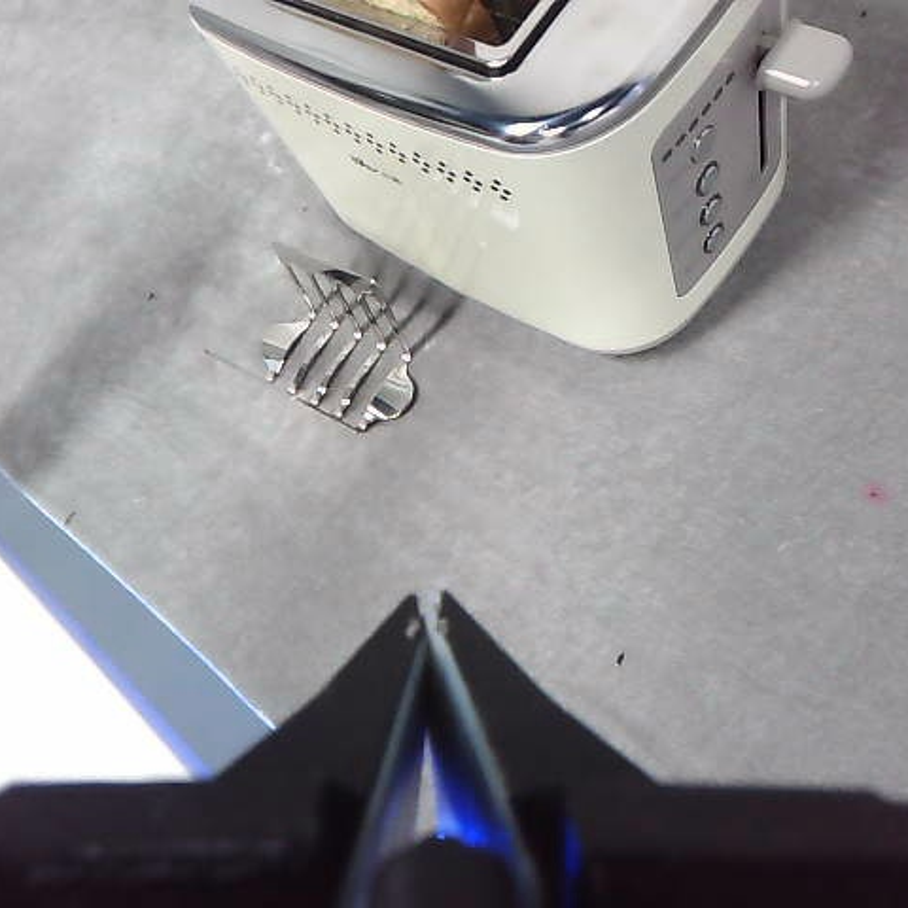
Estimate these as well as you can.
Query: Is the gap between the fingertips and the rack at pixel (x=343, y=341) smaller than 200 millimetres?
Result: no
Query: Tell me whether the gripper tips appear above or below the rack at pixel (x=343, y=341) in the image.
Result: below
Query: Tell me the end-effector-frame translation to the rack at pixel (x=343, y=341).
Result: left: 5.1 centimetres, down: 5.0 centimetres, forward: 39.1 centimetres
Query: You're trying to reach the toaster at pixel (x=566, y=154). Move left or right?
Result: right
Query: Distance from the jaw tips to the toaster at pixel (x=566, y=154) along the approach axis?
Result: 20.5 centimetres
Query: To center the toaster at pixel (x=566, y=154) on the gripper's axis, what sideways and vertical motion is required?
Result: right: 4.6 centimetres, up: 6.1 centimetres
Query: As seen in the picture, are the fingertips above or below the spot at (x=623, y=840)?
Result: above
